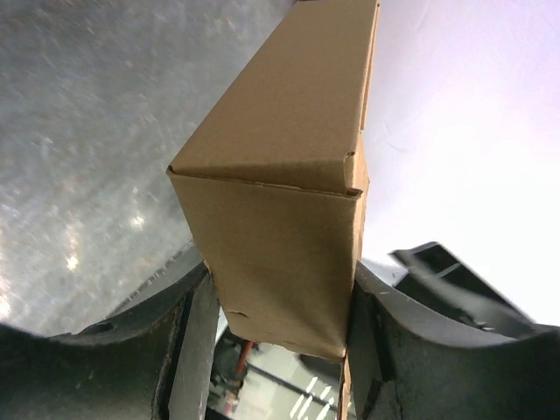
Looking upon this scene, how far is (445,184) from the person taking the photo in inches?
30.54

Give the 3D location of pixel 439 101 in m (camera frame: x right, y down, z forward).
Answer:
(0.322, -0.228, 0.713)

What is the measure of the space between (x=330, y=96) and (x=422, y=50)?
0.700 meters

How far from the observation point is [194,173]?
0.084 meters

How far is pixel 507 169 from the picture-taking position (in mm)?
727

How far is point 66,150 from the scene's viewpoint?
17.9 centimetres

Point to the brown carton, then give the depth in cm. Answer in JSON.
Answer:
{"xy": [280, 253], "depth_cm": 9.6}

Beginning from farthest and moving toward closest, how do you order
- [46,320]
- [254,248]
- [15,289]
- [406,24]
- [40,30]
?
1. [406,24]
2. [46,320]
3. [15,289]
4. [40,30]
5. [254,248]

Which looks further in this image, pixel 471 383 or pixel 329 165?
pixel 329 165

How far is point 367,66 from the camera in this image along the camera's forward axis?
11.5 centimetres

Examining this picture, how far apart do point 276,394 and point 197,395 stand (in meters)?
4.031

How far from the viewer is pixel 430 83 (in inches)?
27.69

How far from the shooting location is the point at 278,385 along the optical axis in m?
3.592

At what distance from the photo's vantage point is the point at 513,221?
2.500ft

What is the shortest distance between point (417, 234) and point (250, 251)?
819 millimetres

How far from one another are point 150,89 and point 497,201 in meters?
0.776

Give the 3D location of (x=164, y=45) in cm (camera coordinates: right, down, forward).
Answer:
(-7.8, -10.7, 21.9)

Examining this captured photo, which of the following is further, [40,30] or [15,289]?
[15,289]
